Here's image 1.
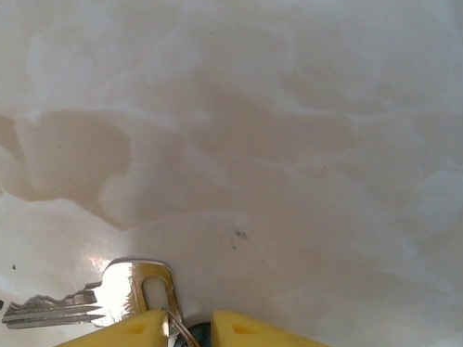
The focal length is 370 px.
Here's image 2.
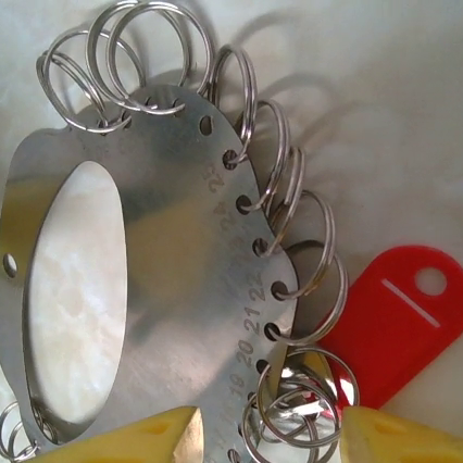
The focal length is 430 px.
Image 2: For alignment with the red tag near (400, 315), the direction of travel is right.
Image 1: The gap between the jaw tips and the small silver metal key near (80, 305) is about 32 millimetres.
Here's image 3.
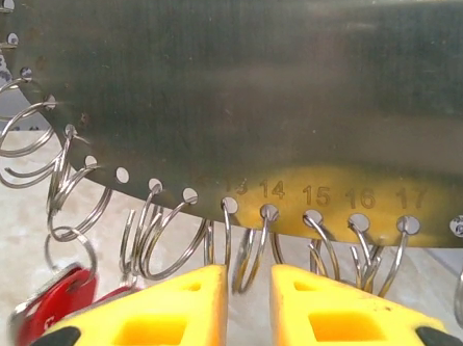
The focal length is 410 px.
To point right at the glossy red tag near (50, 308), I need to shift 54 millimetres left and 18 millimetres down.
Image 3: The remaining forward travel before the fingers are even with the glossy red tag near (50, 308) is 9 millimetres.
